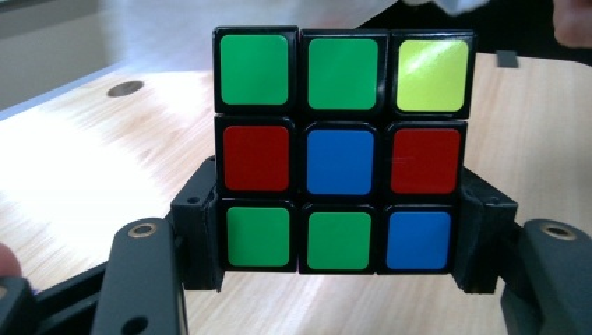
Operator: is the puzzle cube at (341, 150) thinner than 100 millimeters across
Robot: yes
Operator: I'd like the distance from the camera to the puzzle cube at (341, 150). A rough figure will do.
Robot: 74 millimeters
